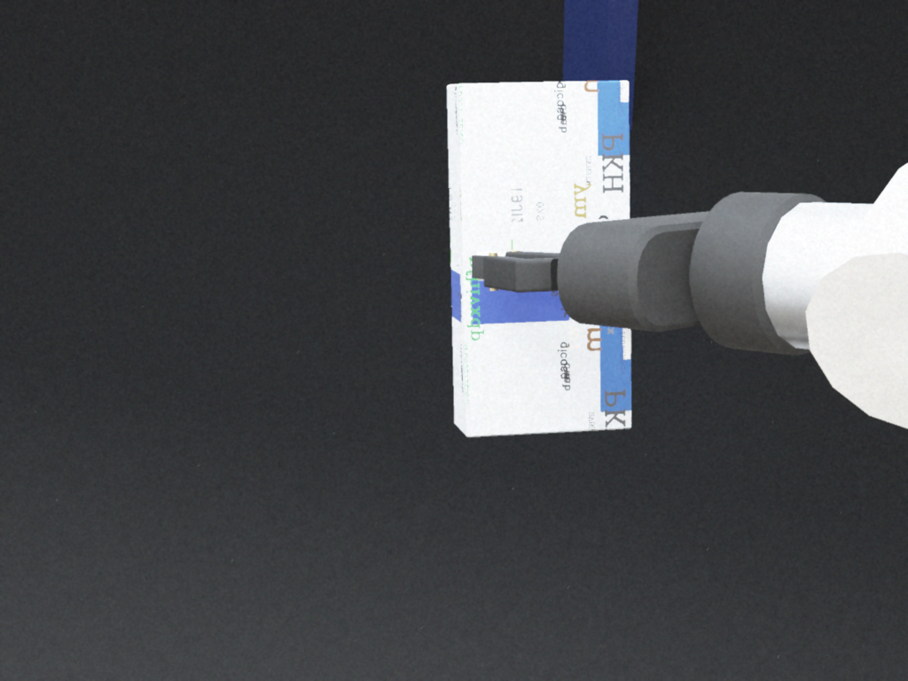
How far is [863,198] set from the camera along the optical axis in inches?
108.44

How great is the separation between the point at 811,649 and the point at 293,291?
0.968 meters

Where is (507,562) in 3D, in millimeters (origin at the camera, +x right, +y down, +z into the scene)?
(66, 273, 2140)

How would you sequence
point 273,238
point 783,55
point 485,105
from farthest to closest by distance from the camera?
1. point 783,55
2. point 273,238
3. point 485,105

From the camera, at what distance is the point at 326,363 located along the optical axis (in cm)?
245.4

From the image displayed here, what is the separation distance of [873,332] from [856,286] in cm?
2.2

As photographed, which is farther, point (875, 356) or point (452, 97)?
point (452, 97)

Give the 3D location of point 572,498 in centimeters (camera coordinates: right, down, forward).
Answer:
(15.1, 20.2, 222.7)

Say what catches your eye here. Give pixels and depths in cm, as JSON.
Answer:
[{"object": "box", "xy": [531, 202], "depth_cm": 89.3}]

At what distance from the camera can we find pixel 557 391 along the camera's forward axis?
90.8 centimetres

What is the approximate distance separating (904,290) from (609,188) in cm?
23.4

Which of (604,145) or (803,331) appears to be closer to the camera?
(803,331)

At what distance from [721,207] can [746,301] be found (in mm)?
51

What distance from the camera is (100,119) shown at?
2991mm

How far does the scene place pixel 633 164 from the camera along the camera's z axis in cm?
284.5

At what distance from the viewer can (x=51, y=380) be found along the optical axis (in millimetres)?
2435

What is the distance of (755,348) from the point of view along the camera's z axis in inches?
31.56

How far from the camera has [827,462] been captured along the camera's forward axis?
7.452 ft
